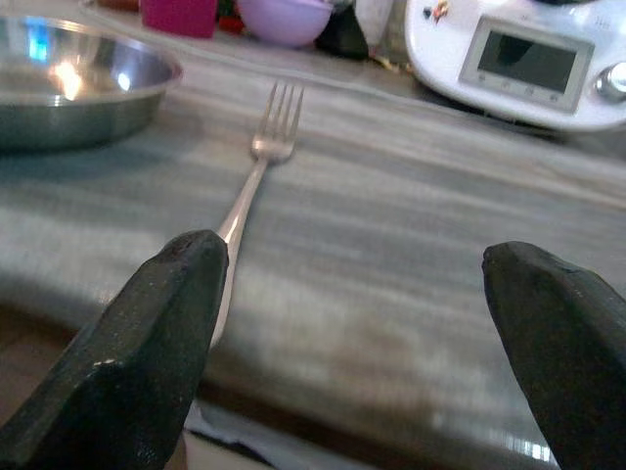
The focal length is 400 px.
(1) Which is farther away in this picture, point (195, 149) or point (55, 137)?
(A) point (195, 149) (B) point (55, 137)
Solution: A
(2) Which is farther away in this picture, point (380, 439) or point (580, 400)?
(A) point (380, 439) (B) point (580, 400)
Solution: A
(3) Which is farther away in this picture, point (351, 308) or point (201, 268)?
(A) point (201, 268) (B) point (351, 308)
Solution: B
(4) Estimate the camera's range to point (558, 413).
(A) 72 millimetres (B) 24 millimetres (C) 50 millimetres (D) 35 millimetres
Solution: A
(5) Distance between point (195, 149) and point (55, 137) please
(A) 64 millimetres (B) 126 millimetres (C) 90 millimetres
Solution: A
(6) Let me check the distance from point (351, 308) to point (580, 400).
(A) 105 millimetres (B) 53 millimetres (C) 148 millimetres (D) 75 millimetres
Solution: D
